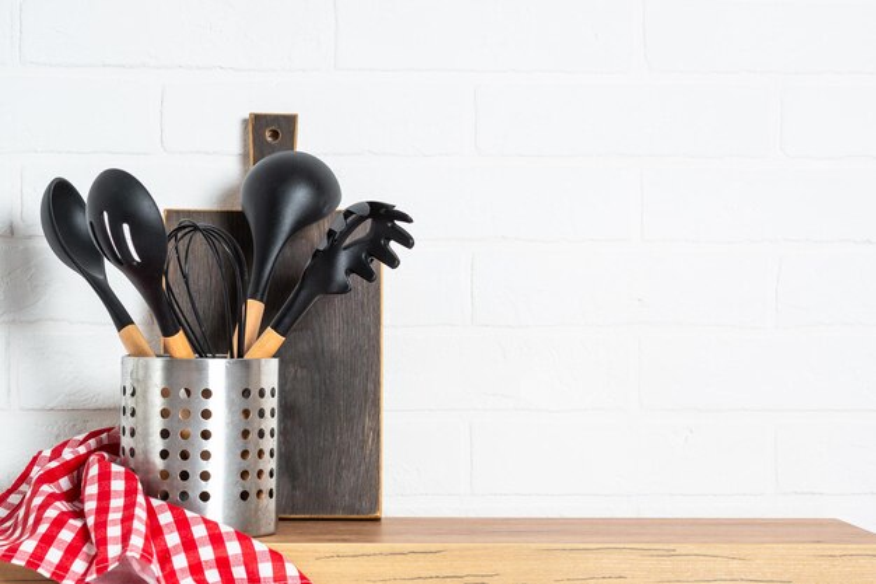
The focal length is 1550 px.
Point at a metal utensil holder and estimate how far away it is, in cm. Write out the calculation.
Location: (205, 436)
Edges: (144, 357), (276, 528)
Size in the image = sqrt((276 - 144)**2 + (528 - 357)**2) = 216 px
True size ~ 16.1 cm
Depth = focal length * true size / size in the image = 1550 * 16.1 / 216 = 115.5 cm
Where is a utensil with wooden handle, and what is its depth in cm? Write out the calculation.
Location: (280, 216)
Edges: (241, 352), (302, 153)
Size in the image = sqrt((302 - 241)**2 + (352 - 153)**2) = 208 px
True size ~ 16.6 cm
Depth = focal length * true size / size in the image = 1550 * 16.6 / 208 = 123.7 cm
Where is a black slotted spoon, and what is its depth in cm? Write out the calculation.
Location: (136, 245)
Edges: (104, 171), (182, 357)
Size in the image = sqrt((182 - 104)**2 + (357 - 171)**2) = 202 px
True size ~ 15.0 cm
Depth = focal length * true size / size in the image = 1550 * 15.0 / 202 = 115.1 cm
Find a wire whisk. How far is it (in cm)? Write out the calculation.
Location: (221, 280)
Edges: (195, 221), (221, 356)
Size in the image = sqrt((221 - 195)**2 + (356 - 221)**2) = 137 px
True size ~ 11.3 cm
Depth = focal length * true size / size in the image = 1550 * 11.3 / 137 = 127.8 cm
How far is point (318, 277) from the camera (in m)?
1.219
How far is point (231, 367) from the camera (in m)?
1.159
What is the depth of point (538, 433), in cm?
131.9
